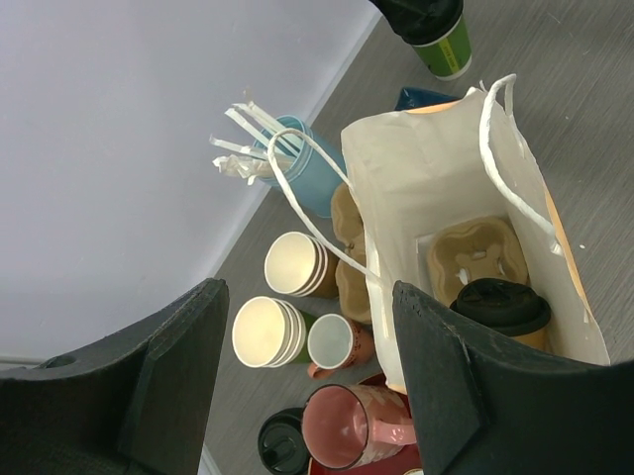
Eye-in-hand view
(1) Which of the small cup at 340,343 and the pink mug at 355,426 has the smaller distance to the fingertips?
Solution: small cup
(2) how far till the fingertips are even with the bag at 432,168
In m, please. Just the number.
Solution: 0.204
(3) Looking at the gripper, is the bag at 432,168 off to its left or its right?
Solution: right
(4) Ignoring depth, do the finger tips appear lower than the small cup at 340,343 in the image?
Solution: no
